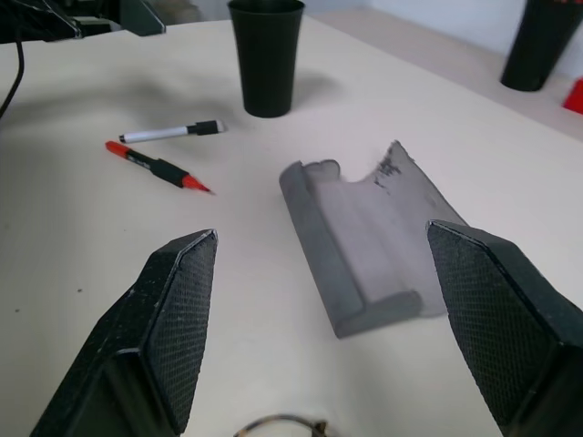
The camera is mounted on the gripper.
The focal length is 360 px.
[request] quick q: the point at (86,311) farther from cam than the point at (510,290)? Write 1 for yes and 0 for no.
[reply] 1
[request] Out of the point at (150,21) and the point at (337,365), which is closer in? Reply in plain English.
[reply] Of the point at (150,21) and the point at (337,365), the lower depth value goes to the point at (337,365).
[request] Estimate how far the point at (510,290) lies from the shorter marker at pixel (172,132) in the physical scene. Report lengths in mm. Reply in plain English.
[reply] Straight-line distance, the shorter marker at pixel (172,132) to the point at (510,290): 380 mm.
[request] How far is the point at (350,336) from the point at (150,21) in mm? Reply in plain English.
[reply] The Euclidean distance from the point at (350,336) to the point at (150,21) measures 284 mm.
